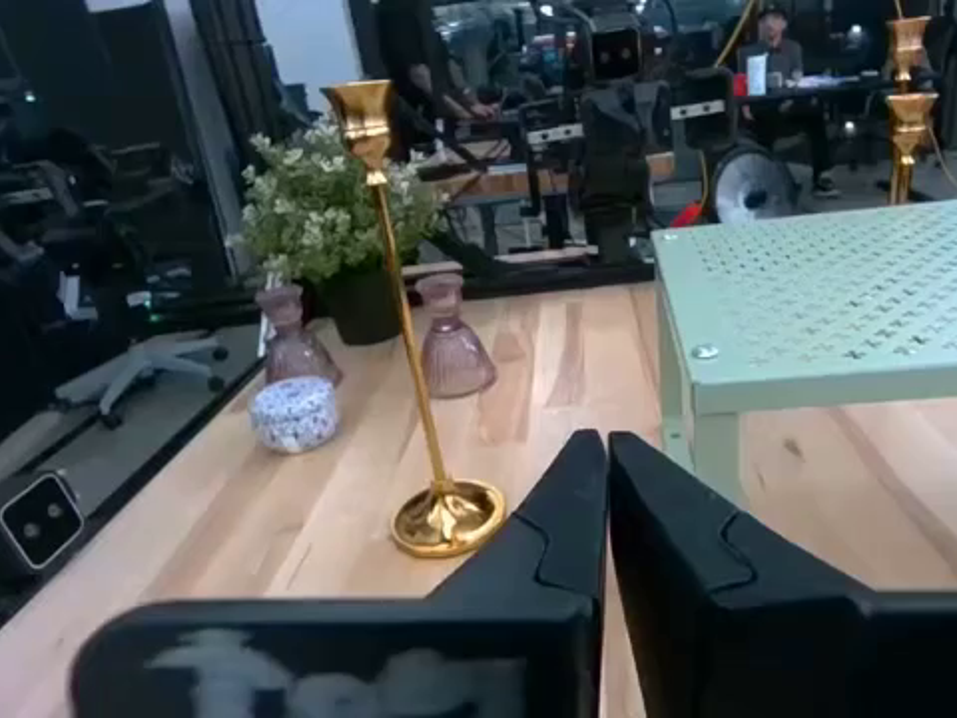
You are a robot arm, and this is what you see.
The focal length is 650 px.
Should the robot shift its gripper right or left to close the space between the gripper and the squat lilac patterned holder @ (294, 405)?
left
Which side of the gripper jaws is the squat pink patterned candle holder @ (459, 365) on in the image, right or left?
left
